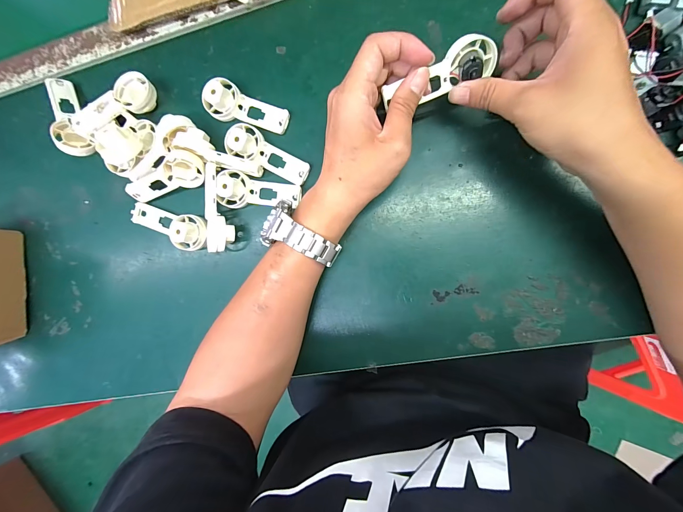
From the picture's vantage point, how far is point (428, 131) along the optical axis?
0.967 feet

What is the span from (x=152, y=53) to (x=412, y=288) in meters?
0.40

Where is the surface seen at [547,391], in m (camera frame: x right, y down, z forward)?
(0.289, 0.190, 0.413)

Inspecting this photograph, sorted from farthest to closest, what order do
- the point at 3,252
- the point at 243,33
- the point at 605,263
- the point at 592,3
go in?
the point at 3,252 → the point at 243,33 → the point at 605,263 → the point at 592,3

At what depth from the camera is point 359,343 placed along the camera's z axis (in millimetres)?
316

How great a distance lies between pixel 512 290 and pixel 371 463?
204 mm

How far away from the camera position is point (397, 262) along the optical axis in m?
0.30

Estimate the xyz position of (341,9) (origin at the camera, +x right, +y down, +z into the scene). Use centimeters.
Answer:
(0.0, -25.2, 30.1)

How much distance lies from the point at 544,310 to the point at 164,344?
0.42 metres

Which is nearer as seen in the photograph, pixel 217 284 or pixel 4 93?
pixel 217 284

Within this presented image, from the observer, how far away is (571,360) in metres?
0.42

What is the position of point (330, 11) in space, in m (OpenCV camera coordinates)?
(-0.011, -0.251, 0.303)

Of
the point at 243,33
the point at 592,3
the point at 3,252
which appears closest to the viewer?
the point at 592,3

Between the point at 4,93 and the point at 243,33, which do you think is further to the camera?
the point at 4,93

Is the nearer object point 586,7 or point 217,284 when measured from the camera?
point 586,7

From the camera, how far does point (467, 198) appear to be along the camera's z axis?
291mm

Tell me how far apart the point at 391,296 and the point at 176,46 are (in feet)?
1.20

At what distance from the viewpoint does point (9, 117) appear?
0.38 m

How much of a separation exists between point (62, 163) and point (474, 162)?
1.551 feet

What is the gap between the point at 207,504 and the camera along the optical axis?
7.64 inches

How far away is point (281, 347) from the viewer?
0.27 meters

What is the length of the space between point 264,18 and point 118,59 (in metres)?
0.18

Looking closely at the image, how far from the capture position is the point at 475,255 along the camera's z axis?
29.2cm
